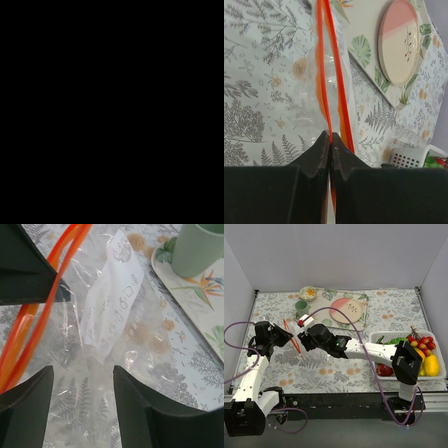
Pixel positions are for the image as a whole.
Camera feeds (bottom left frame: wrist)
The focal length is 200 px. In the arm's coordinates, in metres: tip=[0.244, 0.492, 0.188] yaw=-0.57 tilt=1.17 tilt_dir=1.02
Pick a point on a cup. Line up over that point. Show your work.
Cup: at (206, 247)
Where the gripper would land: (88, 389)
Gap right in the picture ≈ 0.162 m
Gap up in the picture ≈ 0.180 m
Picture right, in the arm's axes = (cos(yaw), sin(yaw)) = (cos(-0.57), sin(-0.57)) = (0.842, -0.540)
Picture up, in the arm's axes = (-sin(yaw), cos(yaw)) = (0.540, 0.842)
Move = gap right × picture right + gap up × picture up = 0.162 × (0.842, -0.540) + 0.180 × (0.540, 0.842) = (0.234, 0.064) m
Target = tip + move = (0.244, 0.492) + (0.234, 0.064) = (0.478, 0.556) m
Distance to move = √(0.234² + 0.064²) = 0.243 m
Already lined up (within 0.02 m)? 0.243 ≥ 0.02, so no
